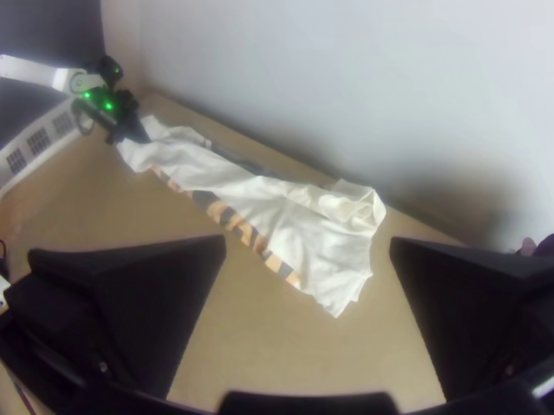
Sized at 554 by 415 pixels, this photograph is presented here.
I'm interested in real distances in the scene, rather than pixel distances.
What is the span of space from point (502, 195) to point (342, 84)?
44.5cm

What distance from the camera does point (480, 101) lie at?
0.351 meters

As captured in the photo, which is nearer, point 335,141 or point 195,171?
point 195,171

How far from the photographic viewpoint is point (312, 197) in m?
0.422

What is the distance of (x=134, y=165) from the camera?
0.515 meters

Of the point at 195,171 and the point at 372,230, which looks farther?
the point at 195,171

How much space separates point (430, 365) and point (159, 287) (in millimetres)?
403

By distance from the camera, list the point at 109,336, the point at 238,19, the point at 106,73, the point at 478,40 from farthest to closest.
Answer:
the point at 238,19 > the point at 106,73 > the point at 478,40 > the point at 109,336

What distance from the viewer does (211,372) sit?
0.296m

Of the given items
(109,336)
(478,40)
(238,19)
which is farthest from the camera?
(238,19)

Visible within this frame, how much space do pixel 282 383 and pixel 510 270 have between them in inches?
13.20

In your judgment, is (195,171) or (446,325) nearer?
(446,325)

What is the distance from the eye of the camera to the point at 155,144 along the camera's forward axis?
542 millimetres

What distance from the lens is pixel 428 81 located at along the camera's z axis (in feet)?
1.295

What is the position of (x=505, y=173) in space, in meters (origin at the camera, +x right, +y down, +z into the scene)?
(0.473, -0.057, 0.395)

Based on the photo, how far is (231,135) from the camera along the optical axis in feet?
2.041

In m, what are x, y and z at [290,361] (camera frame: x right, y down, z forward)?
(0.012, 0.209, 0.313)

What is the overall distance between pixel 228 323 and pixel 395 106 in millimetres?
498

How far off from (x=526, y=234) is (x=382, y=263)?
1.393ft

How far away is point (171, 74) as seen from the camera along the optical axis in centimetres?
83.1

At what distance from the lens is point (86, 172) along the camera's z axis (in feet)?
1.681

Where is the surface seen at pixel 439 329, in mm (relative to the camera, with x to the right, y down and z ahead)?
(49, 41, 65)
